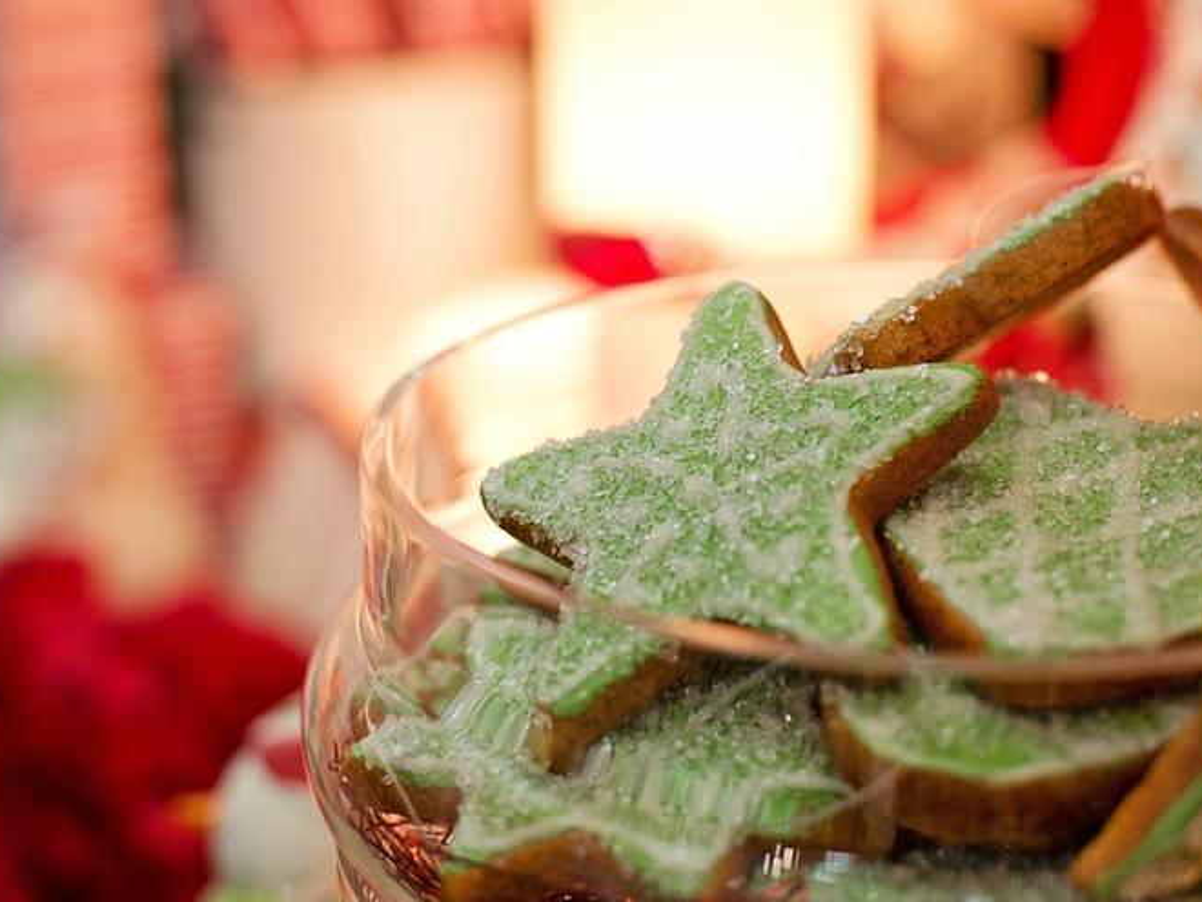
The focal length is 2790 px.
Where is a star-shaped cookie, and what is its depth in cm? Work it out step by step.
Position in the image: (731, 505)
Edges: (545, 676), (971, 367)
Size in pixels = sqrt((971 - 545)**2 + (676 - 367)**2) = 526 px
Real size ~ 6.4 cm
Depth = focal length * real size / size in pixels = 2790 * 6.4 / 526 = 33.9 cm
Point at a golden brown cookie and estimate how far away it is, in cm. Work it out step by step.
Position in the image: (1002, 279)
Edges: (813, 370), (1155, 195)
Size in pixels = sqrt((1155 - 813)**2 + (370 - 195)**2) = 384 px
Real size ~ 5.0 cm
Depth = focal length * real size / size in pixels = 2790 * 5.0 / 384 = 36.3 cm
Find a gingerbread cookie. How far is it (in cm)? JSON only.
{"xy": [1113, 522], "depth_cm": 33.9}
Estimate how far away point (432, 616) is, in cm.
35.9
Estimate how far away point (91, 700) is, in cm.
52.9
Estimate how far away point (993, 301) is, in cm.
36.6
